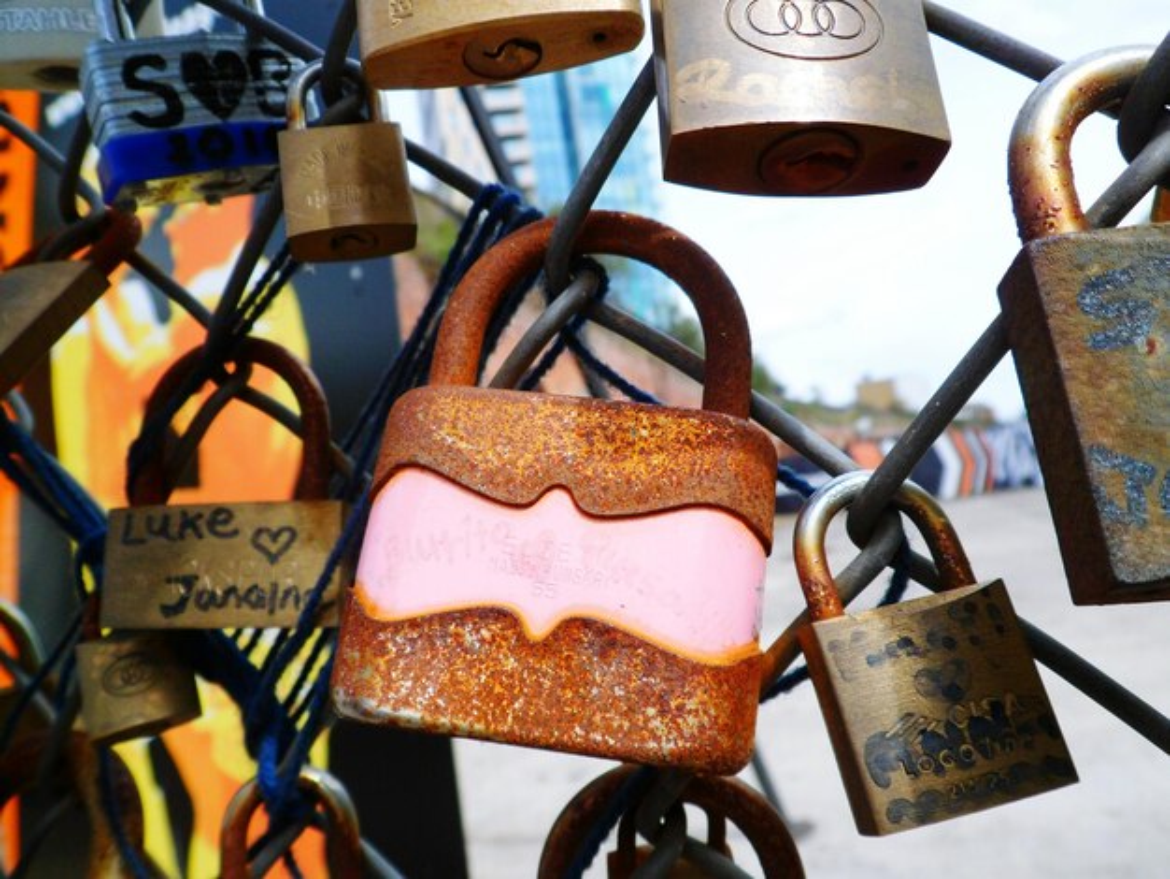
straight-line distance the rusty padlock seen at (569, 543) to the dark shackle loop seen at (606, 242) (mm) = 53
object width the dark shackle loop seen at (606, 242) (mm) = 46
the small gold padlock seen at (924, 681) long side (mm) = 54
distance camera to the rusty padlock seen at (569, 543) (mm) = 275
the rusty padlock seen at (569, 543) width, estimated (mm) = 60
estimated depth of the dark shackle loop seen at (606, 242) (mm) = 297
